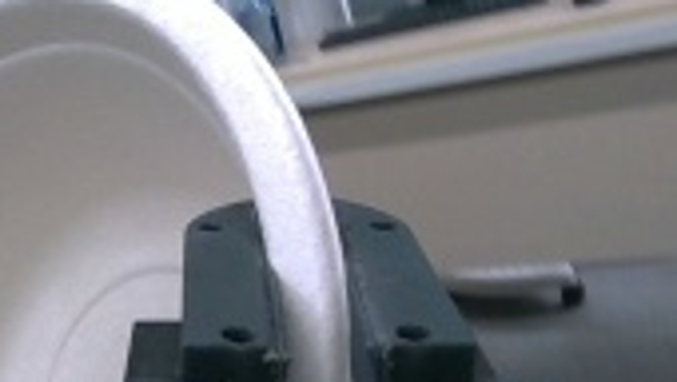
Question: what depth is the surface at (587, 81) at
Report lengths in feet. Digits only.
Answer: 4.7

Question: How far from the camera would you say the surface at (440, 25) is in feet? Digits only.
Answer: 5.5

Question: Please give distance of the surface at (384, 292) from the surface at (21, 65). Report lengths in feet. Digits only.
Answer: 0.4

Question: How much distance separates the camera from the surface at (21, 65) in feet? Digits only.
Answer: 0.6

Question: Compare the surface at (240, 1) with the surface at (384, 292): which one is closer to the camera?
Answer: surface at (384, 292)

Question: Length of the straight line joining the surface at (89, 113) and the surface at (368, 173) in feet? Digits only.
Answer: 4.7

